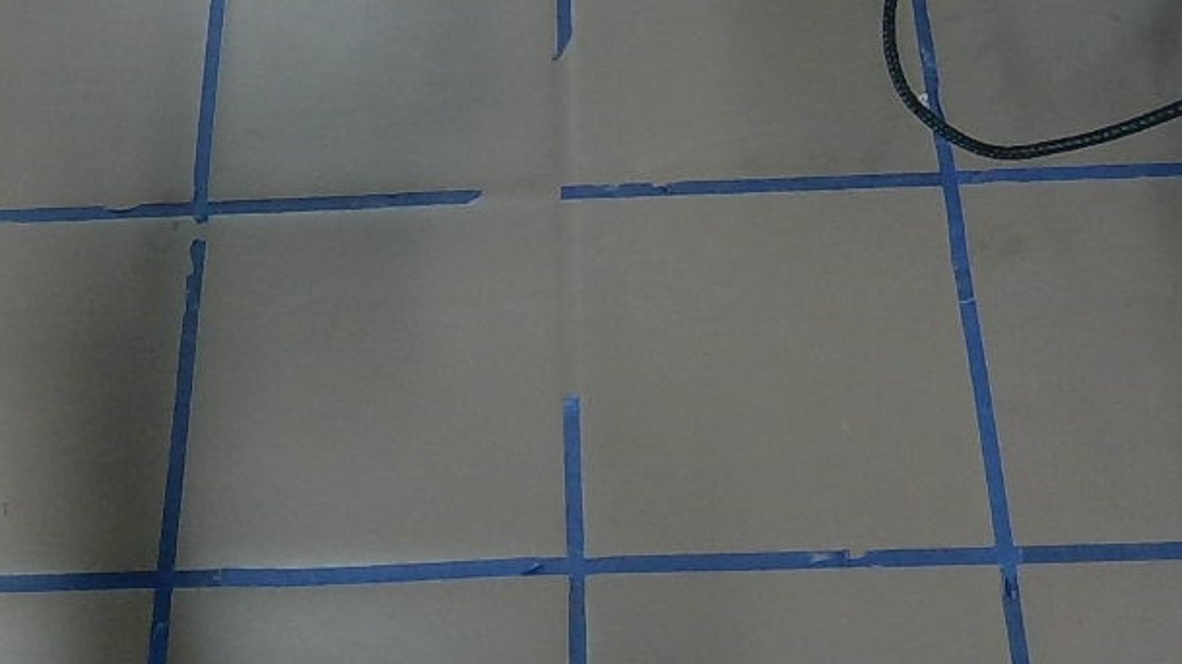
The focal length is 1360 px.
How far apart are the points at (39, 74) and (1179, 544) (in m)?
0.785
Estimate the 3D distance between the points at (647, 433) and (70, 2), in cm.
51.1
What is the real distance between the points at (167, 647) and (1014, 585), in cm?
48.4
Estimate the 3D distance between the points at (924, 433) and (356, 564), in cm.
34.4
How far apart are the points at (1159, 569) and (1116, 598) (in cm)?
3.1
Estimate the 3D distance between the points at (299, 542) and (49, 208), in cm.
28.8
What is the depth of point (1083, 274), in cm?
83.8
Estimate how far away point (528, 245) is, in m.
0.869
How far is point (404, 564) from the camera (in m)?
0.793
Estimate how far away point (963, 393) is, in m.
0.815
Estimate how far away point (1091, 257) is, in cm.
84.4
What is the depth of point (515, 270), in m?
0.864
